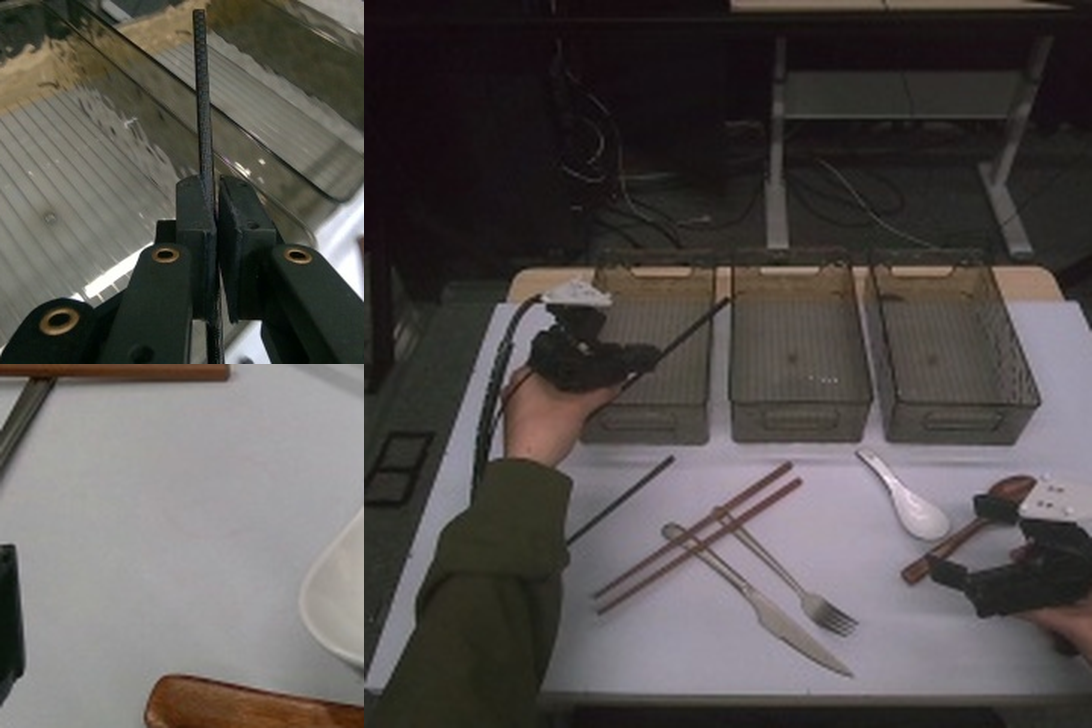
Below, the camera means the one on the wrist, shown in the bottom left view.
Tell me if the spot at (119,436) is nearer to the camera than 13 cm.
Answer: no
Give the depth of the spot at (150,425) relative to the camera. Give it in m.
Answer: 0.230 m
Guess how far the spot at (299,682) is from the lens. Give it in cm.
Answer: 14.6 cm
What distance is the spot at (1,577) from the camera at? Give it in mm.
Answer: 83 mm
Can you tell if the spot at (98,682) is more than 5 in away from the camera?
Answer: yes
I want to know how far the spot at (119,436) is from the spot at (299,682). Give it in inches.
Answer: 5.1 in
